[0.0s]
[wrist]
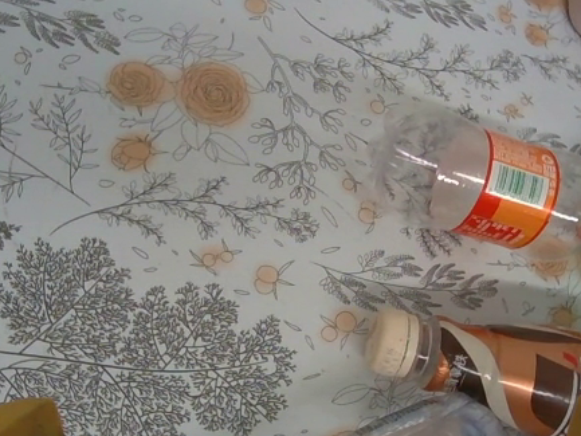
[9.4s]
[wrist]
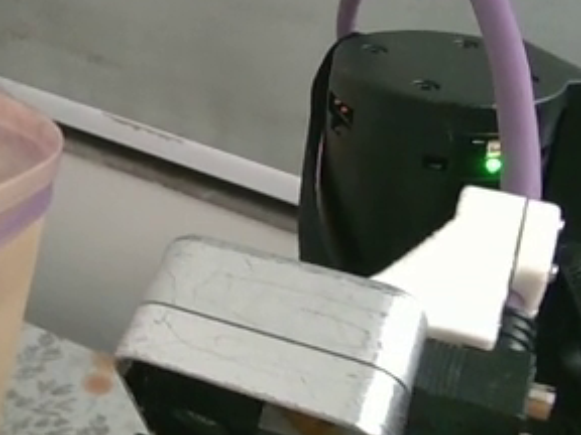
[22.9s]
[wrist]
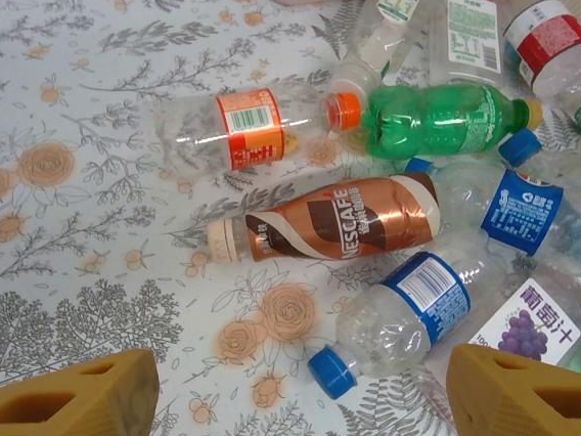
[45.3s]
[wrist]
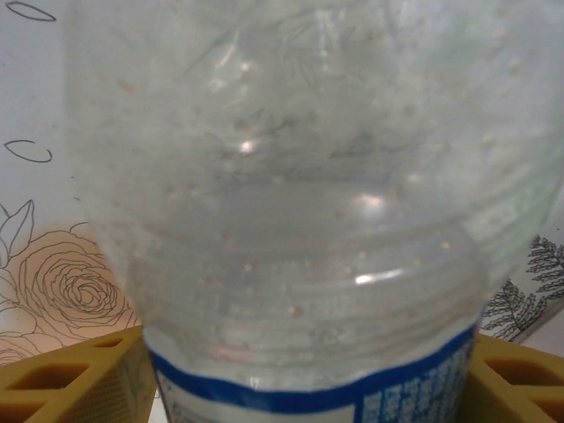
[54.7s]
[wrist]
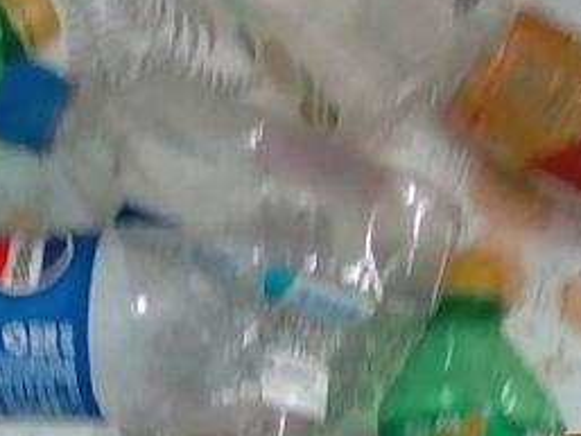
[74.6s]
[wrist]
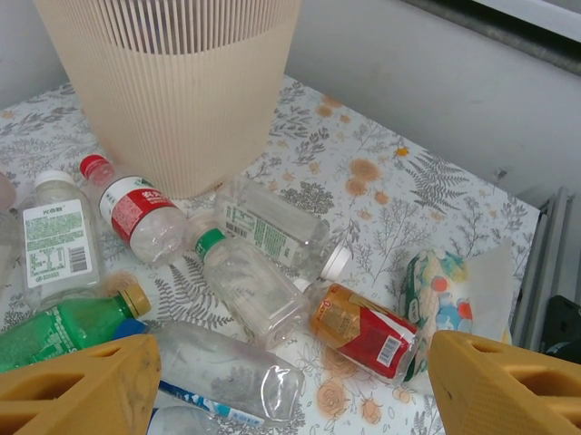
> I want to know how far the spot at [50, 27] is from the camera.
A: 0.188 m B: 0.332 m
B
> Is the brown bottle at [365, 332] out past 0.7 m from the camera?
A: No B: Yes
A
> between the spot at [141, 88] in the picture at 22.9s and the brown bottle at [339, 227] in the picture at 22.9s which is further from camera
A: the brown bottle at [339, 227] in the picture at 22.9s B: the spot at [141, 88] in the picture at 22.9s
B
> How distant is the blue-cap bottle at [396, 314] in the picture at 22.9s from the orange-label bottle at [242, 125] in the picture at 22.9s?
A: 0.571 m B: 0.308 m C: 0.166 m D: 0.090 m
C
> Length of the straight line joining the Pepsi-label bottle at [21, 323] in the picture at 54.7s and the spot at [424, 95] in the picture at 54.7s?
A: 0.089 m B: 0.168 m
B
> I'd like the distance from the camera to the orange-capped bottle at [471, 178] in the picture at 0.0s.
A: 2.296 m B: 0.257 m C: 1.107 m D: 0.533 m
B
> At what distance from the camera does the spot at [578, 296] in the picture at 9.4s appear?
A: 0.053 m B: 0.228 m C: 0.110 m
B
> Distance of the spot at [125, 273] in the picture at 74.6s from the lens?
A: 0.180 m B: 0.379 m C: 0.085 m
B
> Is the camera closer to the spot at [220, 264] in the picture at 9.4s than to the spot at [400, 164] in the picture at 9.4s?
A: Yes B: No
A
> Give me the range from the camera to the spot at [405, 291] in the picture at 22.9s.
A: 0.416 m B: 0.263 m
B
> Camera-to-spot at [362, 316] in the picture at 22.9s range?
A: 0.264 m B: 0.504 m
A
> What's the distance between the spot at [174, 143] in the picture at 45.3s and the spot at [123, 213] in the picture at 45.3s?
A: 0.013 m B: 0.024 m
B
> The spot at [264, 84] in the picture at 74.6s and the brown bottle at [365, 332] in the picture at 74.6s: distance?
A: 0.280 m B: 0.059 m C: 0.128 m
A
